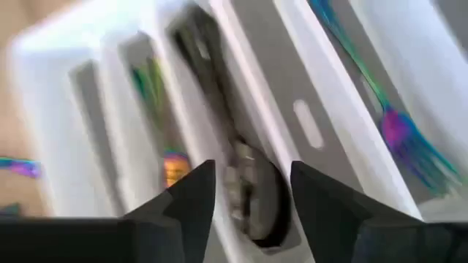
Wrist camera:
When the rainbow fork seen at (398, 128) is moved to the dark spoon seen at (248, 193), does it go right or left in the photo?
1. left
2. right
1.
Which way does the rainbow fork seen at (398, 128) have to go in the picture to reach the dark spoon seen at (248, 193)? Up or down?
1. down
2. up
1.
